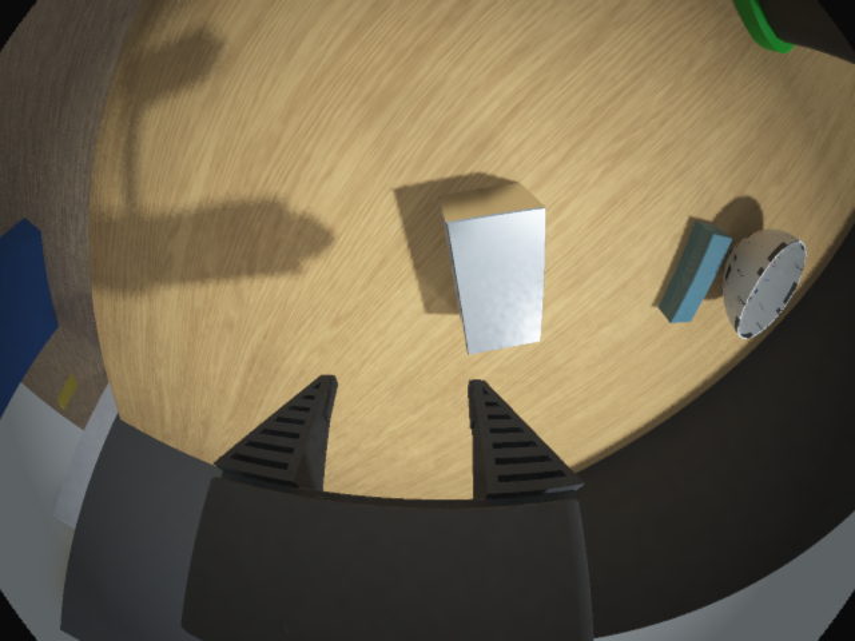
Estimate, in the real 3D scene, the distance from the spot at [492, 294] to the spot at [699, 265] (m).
0.19

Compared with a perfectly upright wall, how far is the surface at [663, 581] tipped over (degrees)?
0

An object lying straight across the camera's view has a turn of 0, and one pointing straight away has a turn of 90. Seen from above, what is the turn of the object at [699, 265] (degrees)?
90

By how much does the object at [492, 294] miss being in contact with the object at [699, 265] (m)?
0.15

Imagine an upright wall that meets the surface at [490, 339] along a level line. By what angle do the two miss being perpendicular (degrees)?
0

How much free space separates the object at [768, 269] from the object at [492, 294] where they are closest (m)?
0.20

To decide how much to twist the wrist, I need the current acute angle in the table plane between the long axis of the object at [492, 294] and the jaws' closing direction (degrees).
78

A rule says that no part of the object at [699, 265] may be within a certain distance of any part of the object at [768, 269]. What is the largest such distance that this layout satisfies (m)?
0.02

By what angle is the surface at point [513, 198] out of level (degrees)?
90

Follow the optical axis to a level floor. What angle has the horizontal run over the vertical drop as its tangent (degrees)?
41

